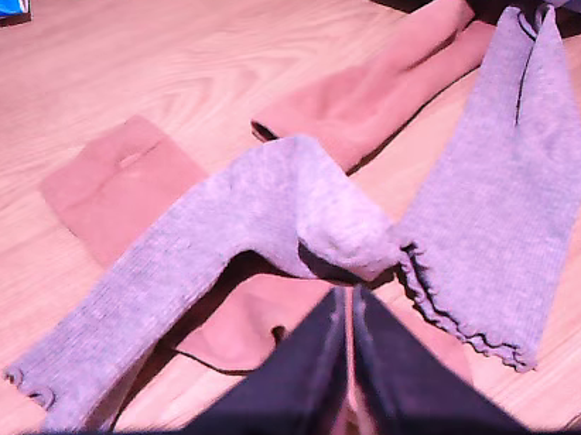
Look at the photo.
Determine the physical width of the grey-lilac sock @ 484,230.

About 7.7cm.

